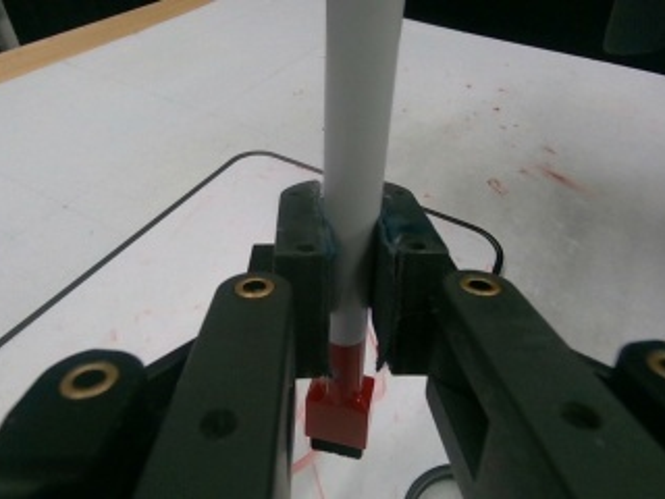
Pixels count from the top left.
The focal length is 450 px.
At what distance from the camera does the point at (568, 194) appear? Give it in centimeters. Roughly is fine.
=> 28 centimetres
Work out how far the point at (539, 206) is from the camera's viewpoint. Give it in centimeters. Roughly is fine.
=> 26 centimetres
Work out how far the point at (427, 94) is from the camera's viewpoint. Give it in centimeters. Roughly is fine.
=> 36 centimetres
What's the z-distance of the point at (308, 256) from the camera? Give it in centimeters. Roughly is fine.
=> 7 centimetres
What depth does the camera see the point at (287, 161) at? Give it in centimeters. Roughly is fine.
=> 27 centimetres
